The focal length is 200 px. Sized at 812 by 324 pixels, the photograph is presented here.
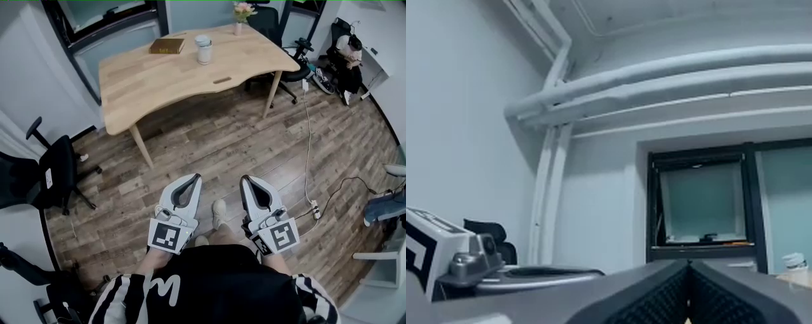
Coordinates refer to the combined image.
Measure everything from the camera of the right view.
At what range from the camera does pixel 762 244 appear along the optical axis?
115.1 cm

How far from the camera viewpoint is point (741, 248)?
49.75 inches

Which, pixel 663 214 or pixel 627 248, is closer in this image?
pixel 627 248

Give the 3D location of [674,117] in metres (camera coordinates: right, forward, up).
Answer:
(0.540, 1.647, 0.391)

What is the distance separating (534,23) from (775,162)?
264.0 centimetres

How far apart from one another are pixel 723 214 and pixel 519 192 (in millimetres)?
1969

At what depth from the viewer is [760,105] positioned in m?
1.25

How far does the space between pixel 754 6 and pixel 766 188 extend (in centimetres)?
198.4

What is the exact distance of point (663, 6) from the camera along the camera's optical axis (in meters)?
1.89

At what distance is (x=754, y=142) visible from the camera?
4.715ft

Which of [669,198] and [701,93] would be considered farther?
[669,198]

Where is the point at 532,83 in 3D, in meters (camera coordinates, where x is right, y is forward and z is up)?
(-0.873, 2.277, 0.838)

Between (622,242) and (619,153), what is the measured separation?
2.456 feet

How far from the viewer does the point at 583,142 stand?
6.858 feet

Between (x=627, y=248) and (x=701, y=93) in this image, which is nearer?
(x=701, y=93)

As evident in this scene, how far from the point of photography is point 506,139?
6.509ft

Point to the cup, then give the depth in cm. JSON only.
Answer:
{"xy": [795, 266], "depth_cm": 50.2}

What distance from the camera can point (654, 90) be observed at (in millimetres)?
1397
